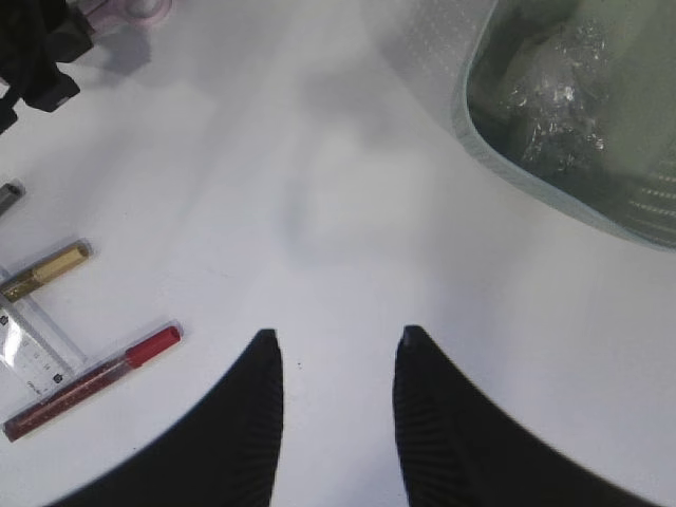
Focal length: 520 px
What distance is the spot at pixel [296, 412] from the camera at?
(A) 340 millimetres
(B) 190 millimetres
(A)
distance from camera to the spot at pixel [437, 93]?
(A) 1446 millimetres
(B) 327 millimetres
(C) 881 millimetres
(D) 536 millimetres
(B)
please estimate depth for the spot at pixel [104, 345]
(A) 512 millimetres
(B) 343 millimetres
(B)
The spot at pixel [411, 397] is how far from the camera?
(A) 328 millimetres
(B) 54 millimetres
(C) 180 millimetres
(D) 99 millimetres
(D)
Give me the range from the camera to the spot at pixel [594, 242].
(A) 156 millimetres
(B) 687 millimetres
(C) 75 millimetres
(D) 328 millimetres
(D)
